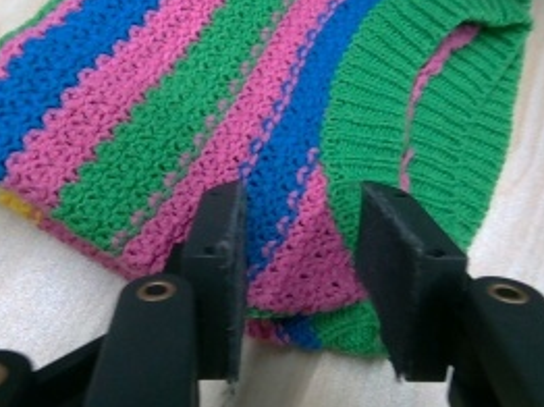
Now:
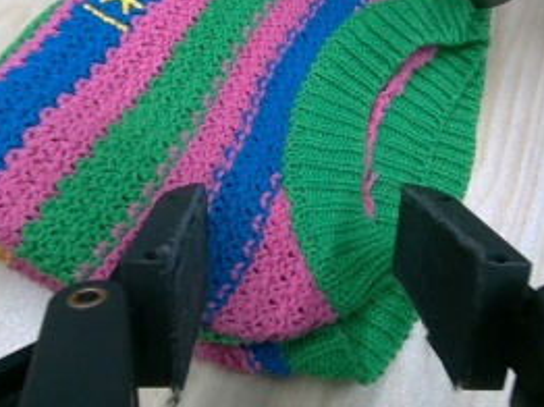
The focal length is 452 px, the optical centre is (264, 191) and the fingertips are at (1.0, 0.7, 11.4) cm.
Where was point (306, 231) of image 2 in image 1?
[342, 209]
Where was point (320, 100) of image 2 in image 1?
[361, 72]
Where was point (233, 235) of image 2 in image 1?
[268, 212]
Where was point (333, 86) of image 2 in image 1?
[374, 58]
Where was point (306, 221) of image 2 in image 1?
[342, 198]
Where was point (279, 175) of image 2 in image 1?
[316, 150]
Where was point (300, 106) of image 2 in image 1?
[340, 79]
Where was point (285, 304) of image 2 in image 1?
[318, 278]
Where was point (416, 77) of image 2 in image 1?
[454, 58]
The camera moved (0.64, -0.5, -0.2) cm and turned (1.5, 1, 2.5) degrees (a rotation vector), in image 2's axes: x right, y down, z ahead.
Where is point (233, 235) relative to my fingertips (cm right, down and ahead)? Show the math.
In image 1: (268, 212)
Lens distortion: small
With the camera's turn undone = (268, 212) rotated by (-1.5, -1, -2.5) degrees = (261, 224)
Parallax in x = 261 - 233 = 28 px
Pixels from centre = 261 - 264 = -3 px
Depth = (focal length * move right - pixels from centre * move ahead) / parallax = (452 * 0.64 - (-3) * (-0.2)) / 28 = (289.28 - 0.6) / 28 = 288.68 / 28 = 10.3 cm
Right of the camera = (x - centre x) * depth / focal length = (233 - 264) * 10.3 / 452 = -0.7 cm
Down from the camera = (y - centre y) * depth / focal length = (235 - 191) * 10.3 / 452 = 1.0 cm
Offset = (right, down, depth) - fingertips = (-0.7, 1.0, 10.3) - (1.0, 0.7, 11.4) = (-1.7, 0.3, -1.1) cm
Between the fingers? yes
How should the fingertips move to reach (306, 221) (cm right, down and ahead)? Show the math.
In image 1: (342, 198)
Lens distortion: small
With the camera's turn undone = (342, 198) rotated by (-1.5, -1, -2.5) degrees = (334, 207)
Parallax in x = 334 - 306 = 28 px
Pixels from centre = 334 - 264 = 70 px
Depth = (focal length * move right - pixels from centre * move ahead) / parallax = (452 * 0.64 - 70 * (-0.2)) / 28 = (289.28 - (-14)) / 28 = 303.28 / 28 = 10.8 cm
Right of the camera = (x - centre x) * depth / focal length = (306 - 264) * 10.8 / 452 = 1.0 cm
Down from the camera = (y - centre y) * depth / focal length = (221 - 191) * 10.8 / 452 = 0.7 cm
Offset = (right, down, depth) - fingertips = (1.0, 0.7, 10.8) - (1.0, 0.7, 11.4) = (0.0, 0.0, -0.6) cm
Between the fingers? yes
